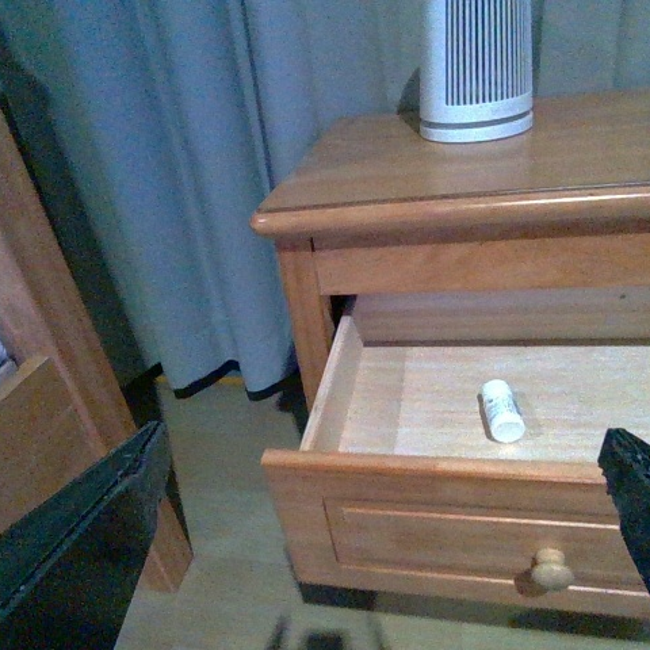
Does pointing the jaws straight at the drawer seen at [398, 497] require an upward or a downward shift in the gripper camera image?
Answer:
Down.
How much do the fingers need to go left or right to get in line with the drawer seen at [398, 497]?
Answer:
Right by 3.4 cm.
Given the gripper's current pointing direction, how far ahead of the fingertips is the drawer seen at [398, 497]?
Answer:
17.5 cm.
